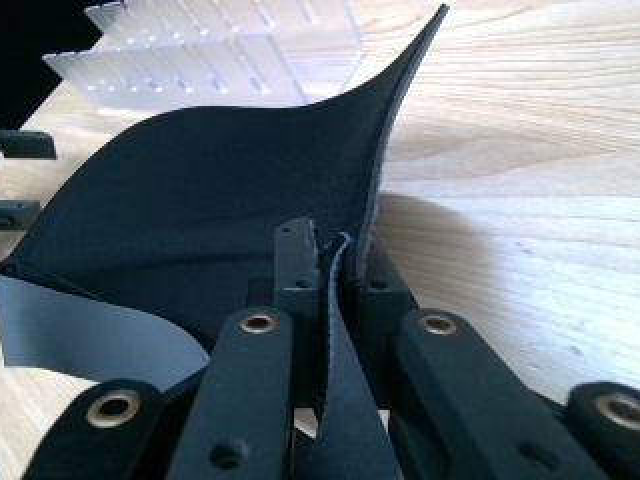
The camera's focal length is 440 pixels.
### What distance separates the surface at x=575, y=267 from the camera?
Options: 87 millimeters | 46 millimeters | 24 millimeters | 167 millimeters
167 millimeters

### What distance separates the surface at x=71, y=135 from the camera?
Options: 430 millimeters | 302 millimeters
430 millimeters

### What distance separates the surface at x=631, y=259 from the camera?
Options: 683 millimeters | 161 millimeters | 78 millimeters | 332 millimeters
161 millimeters

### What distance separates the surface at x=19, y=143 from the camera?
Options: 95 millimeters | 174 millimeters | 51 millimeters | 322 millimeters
322 millimeters

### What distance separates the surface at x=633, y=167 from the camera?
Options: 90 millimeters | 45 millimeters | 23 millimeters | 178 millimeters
178 millimeters

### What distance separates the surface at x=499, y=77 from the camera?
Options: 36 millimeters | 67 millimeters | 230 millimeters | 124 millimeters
230 millimeters

